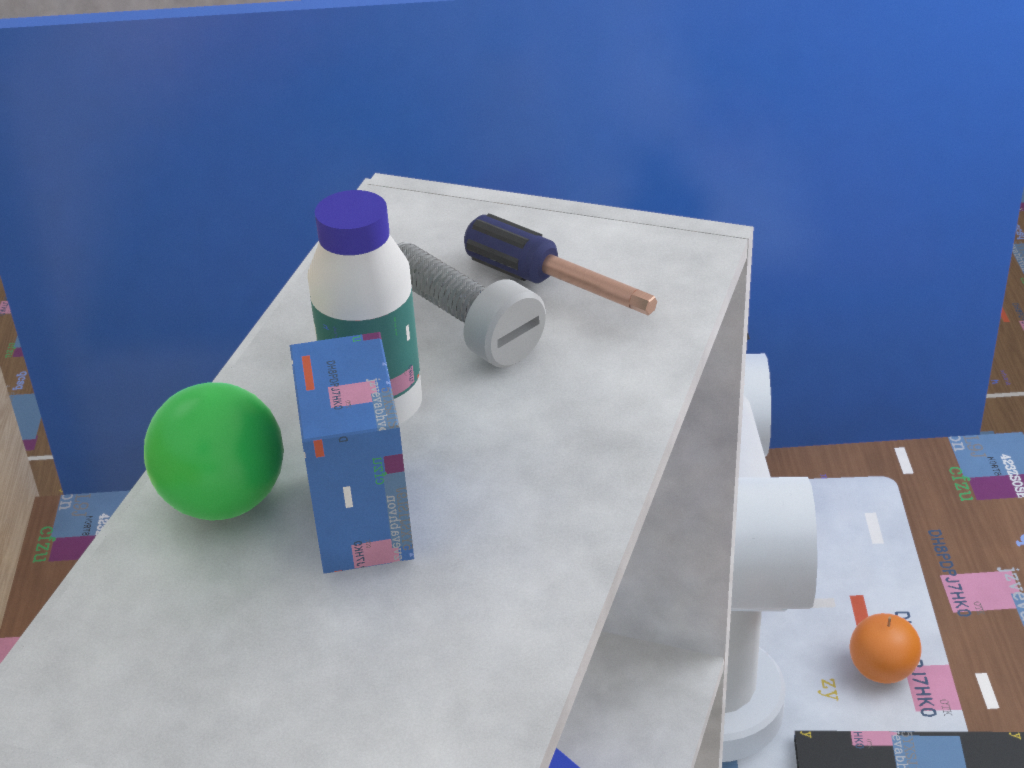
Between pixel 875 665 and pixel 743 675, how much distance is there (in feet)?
0.431

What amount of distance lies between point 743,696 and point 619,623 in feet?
1.181

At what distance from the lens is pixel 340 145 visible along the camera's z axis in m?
1.587

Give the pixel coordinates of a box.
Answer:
[352, 452]

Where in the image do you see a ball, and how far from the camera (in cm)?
(213,451), 64.6 cm

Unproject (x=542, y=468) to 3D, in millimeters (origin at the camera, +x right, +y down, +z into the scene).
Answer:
(13, 36, 699)

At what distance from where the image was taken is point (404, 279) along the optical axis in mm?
690

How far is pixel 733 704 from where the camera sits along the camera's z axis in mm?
1355

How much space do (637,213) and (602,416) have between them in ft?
0.543

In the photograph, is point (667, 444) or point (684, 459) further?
point (684, 459)

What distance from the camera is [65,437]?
1796mm

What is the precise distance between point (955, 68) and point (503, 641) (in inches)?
43.82

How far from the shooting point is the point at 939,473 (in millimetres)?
1632

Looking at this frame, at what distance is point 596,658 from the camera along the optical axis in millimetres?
1029

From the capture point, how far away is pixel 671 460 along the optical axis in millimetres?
938

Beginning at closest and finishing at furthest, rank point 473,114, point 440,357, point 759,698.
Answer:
point 440,357
point 759,698
point 473,114

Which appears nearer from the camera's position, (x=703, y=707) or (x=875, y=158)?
(x=703, y=707)

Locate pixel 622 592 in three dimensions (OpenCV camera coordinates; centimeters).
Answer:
(6.9, 13.0, 101.8)

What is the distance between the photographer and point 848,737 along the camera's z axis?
1363 mm
